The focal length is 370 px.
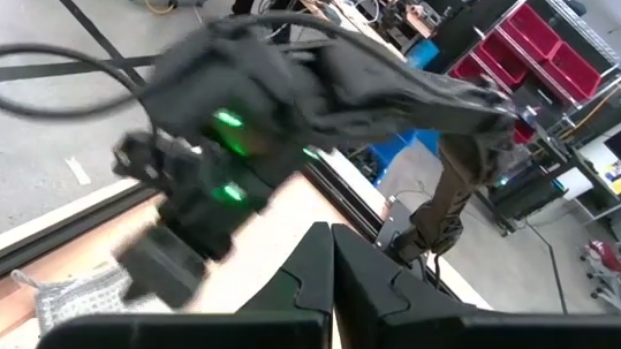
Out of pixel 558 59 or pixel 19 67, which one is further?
pixel 558 59

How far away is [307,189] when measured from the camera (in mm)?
725

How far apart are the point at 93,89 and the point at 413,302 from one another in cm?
200.8

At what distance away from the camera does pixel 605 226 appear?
5.013 metres

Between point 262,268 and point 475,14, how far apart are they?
14.316 ft

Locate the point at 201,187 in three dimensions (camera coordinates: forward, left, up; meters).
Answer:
(0.248, 0.074, -0.009)

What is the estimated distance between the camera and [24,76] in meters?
1.518

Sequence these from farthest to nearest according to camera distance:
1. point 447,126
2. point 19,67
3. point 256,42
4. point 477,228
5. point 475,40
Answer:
point 475,40 > point 477,228 > point 19,67 > point 447,126 > point 256,42

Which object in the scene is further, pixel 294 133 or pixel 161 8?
pixel 161 8

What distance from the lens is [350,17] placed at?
85.66 inches

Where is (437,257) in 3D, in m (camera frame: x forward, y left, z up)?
(0.738, -0.248, -0.163)

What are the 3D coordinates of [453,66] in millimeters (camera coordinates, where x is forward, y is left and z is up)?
(4211, -1586, 1205)

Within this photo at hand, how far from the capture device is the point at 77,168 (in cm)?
142.0

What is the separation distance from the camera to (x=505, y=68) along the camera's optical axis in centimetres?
399.3

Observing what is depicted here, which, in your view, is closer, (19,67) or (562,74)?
(19,67)

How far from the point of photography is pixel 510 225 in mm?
3881

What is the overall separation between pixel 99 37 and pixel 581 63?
428.7 centimetres

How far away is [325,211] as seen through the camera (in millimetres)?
720

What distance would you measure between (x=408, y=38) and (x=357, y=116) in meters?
4.184

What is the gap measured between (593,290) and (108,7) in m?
5.615

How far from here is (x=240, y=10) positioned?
2.806 metres

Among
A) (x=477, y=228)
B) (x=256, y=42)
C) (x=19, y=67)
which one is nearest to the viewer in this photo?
(x=256, y=42)

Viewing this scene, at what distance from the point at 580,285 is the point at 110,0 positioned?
5282mm
